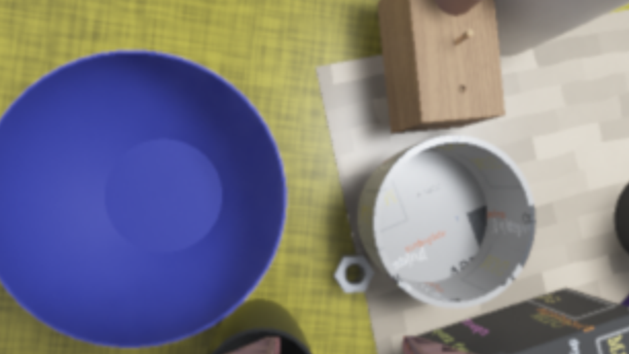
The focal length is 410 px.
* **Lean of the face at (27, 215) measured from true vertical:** 27°
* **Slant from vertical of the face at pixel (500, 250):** 3°
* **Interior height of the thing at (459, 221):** 5 centimeters
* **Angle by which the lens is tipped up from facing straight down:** 9°
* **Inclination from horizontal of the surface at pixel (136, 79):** 65°
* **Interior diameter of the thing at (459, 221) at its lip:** 11 centimeters
